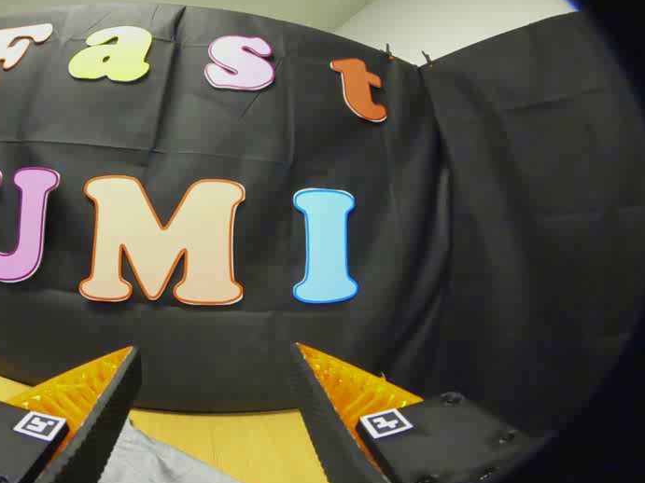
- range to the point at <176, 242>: 56.3 cm
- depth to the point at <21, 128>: 36.3 cm
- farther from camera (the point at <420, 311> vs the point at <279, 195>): the point at <420, 311>
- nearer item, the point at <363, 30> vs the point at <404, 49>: the point at <404, 49>
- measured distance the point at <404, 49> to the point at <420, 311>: 149.3 cm
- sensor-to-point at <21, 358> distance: 37.2 cm
